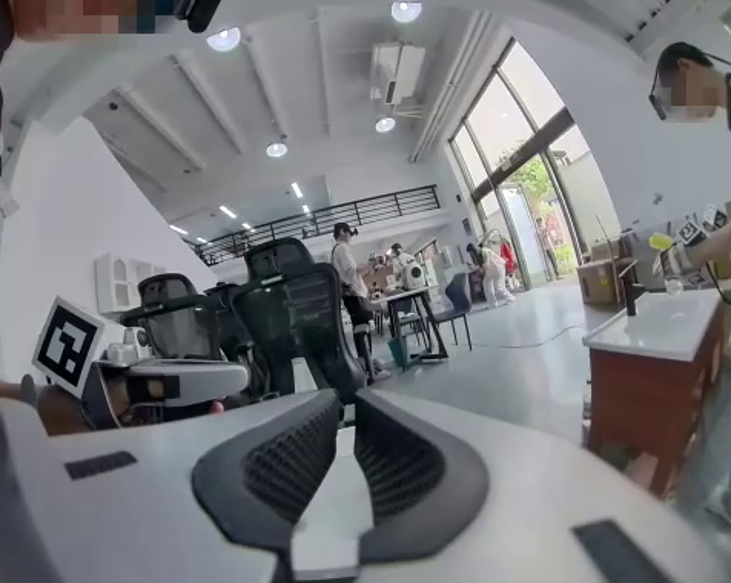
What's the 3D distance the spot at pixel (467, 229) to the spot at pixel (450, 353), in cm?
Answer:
456.2 centimeters
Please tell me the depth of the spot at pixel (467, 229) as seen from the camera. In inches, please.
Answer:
234.4 inches
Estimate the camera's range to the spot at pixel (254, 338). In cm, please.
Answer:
100.6 centimeters
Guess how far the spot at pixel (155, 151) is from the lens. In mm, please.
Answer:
4233 millimeters
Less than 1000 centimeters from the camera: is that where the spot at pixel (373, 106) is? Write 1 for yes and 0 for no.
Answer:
1
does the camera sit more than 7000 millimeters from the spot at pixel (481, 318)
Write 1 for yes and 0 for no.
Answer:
0
